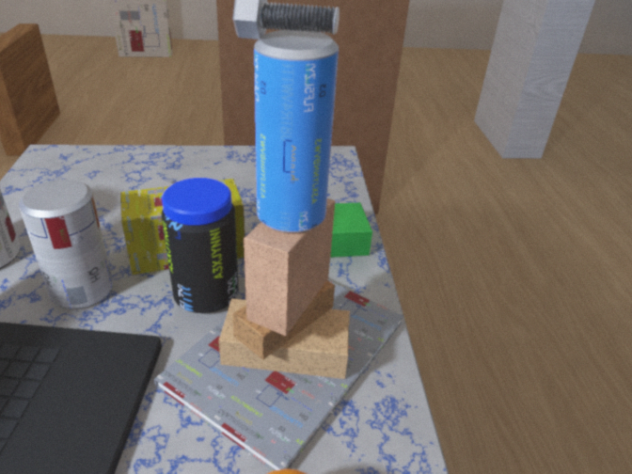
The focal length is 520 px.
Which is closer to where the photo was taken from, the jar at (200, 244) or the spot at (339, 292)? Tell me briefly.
The jar at (200, 244) sits closer.
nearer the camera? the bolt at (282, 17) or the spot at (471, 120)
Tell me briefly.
The nearer one is the bolt at (282, 17).
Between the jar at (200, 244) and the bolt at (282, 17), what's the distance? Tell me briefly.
About 228 mm.
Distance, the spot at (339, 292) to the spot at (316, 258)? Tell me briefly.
136 mm
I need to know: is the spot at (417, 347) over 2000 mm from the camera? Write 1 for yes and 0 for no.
0
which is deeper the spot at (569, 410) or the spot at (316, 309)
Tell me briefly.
The more distant is the spot at (569, 410).
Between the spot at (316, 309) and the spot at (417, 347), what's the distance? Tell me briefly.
Straight line: 1057 mm.
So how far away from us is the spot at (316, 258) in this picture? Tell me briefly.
About 430 mm.
